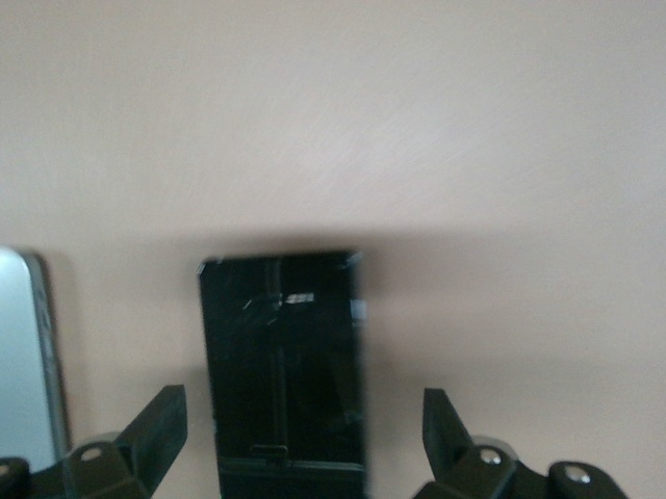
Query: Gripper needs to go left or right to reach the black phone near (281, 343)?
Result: left
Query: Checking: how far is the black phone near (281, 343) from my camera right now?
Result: 7.1 in
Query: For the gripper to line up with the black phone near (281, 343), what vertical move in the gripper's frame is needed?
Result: 0.6 in up
